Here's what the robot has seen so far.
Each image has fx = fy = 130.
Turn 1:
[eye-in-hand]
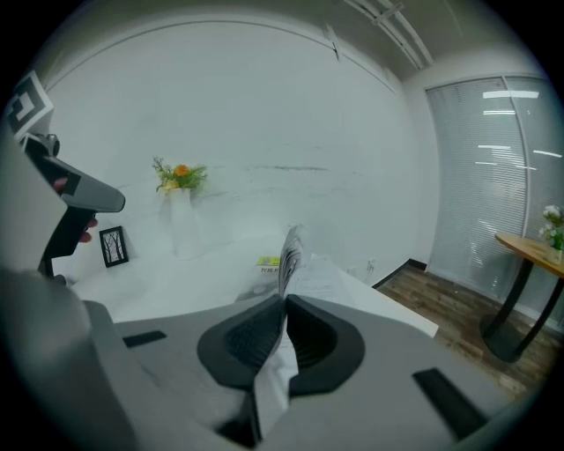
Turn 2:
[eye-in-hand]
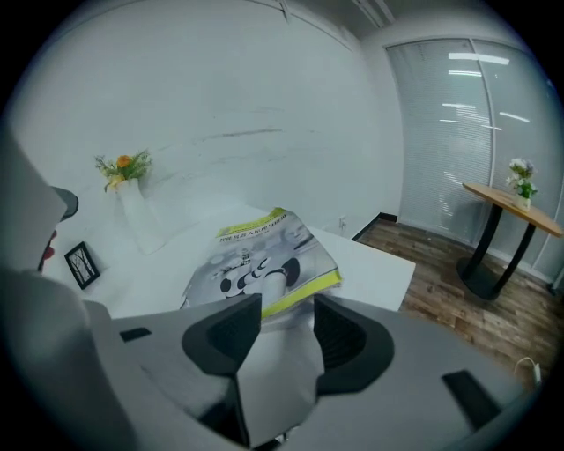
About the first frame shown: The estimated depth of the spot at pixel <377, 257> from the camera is one hundred two centimetres.
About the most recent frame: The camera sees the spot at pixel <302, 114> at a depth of sixty-two centimetres.
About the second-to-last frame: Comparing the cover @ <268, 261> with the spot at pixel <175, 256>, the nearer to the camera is the cover @ <268, 261>.
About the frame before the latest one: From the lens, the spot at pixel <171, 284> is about twenty-six centimetres away.
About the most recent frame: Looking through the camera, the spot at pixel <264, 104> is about fifty centimetres away.
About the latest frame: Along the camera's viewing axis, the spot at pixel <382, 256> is twenty-one centimetres out.
